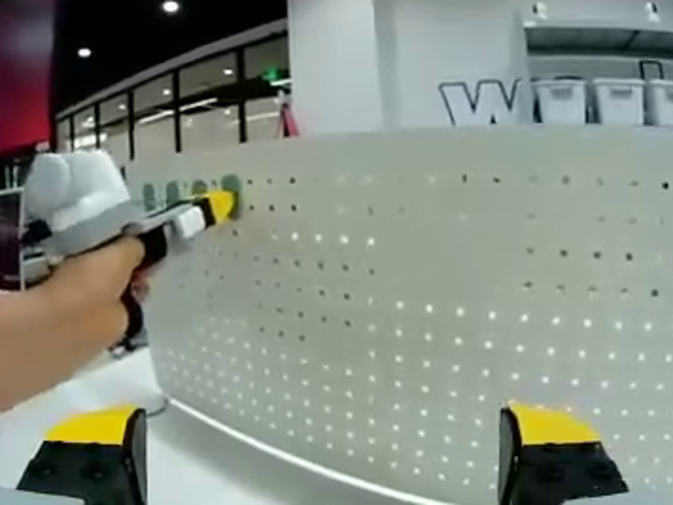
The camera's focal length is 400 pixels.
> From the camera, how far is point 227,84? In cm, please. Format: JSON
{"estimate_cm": 391.9}
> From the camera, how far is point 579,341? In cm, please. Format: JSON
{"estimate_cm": 25.7}
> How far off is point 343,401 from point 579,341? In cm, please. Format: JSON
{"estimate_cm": 23.0}
